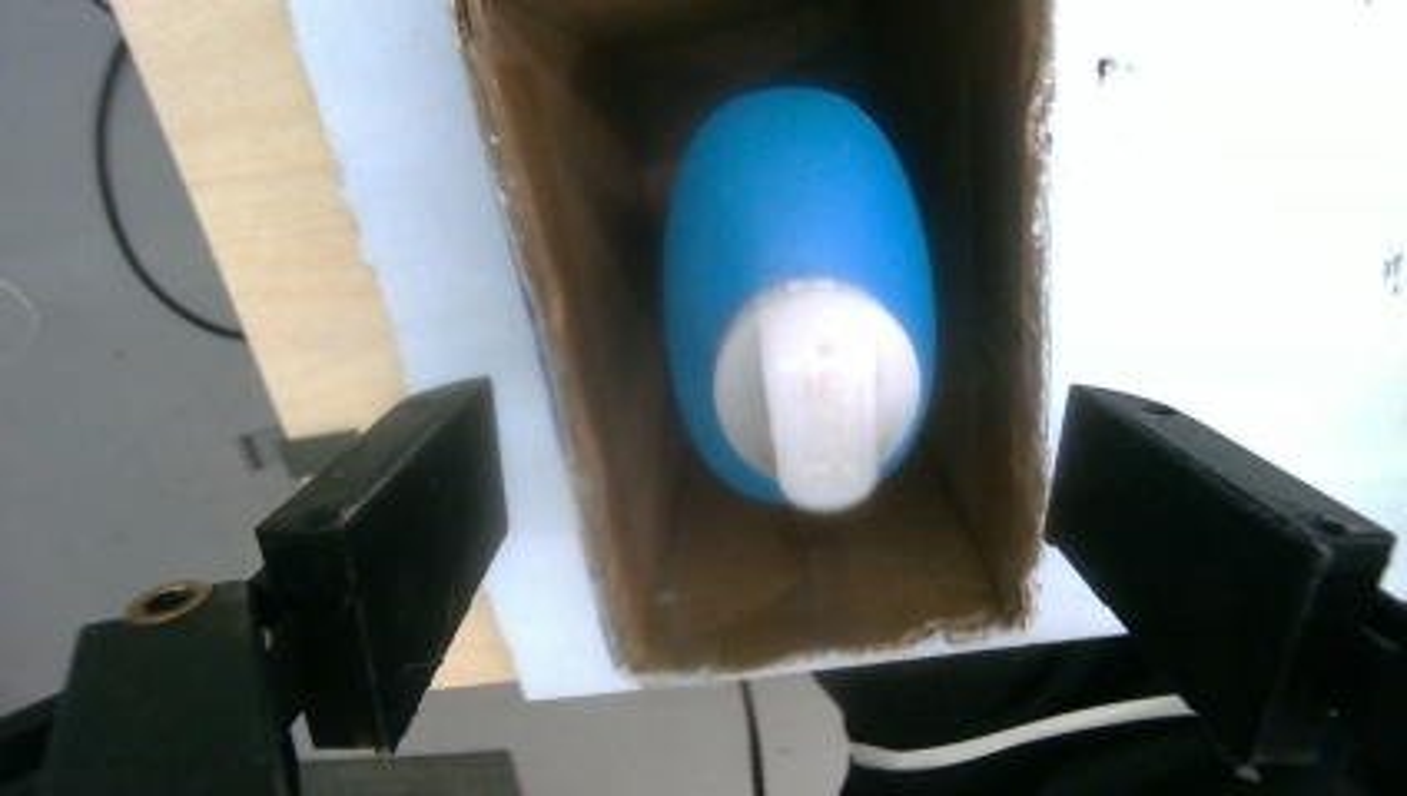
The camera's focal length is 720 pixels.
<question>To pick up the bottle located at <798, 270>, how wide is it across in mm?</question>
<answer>around 48 mm</answer>
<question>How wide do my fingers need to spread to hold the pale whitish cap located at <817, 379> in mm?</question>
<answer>around 31 mm</answer>
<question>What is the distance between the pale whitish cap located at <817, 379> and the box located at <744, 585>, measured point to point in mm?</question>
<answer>around 102 mm</answer>
